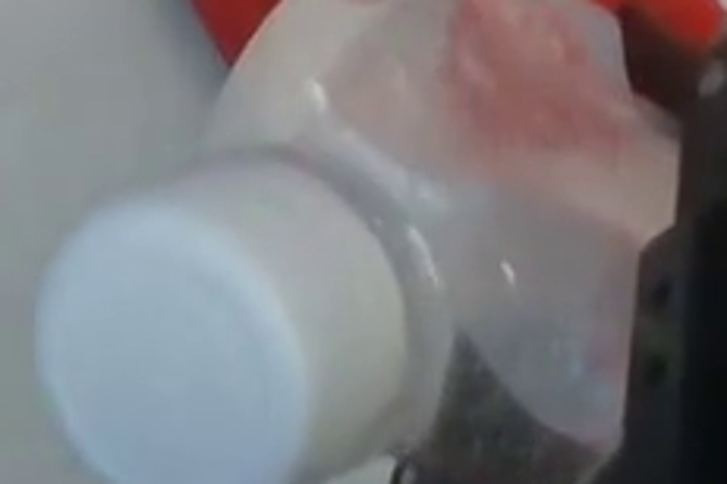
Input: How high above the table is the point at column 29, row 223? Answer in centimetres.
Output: 0.0 cm
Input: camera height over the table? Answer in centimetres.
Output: 42.5 cm
